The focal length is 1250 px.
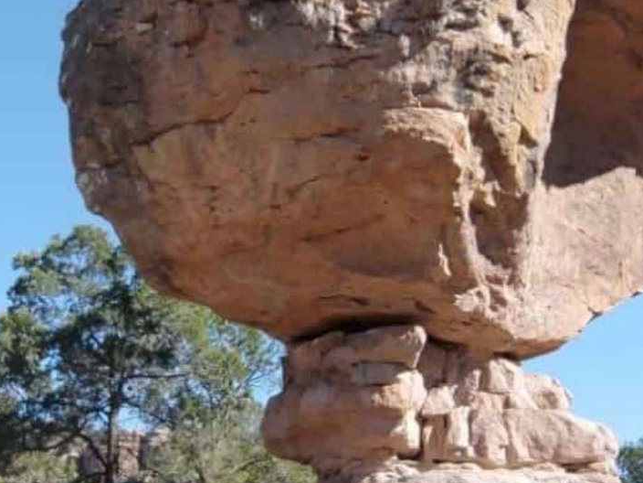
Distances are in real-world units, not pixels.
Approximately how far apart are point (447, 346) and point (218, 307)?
1.73 m

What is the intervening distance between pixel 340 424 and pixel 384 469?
445 millimetres

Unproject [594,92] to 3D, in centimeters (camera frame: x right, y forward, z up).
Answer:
(222, 1062, 121)

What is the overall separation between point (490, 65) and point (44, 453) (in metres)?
11.9

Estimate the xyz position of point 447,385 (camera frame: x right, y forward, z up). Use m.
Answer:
(0.92, 9.27, -1.05)

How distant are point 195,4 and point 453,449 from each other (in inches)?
141

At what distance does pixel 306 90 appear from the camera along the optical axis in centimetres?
832

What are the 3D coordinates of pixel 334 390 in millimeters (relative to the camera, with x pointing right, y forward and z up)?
(93, 8965, -1060)

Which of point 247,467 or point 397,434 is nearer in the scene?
point 397,434

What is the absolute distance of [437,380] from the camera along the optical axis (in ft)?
30.4

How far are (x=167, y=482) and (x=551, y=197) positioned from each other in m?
8.30

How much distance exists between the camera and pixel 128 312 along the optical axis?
17259 mm

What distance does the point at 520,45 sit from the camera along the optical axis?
852 centimetres

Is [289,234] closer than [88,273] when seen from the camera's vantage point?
Yes

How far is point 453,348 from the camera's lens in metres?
9.43

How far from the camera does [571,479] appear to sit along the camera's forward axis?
8.96 meters

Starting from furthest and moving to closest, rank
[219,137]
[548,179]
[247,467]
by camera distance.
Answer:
[247,467] > [548,179] > [219,137]

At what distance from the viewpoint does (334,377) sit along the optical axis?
9.07m

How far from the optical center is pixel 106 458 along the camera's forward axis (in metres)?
17.2

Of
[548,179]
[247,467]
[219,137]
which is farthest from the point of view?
[247,467]

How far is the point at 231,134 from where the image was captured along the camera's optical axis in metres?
8.54

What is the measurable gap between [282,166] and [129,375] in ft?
30.9
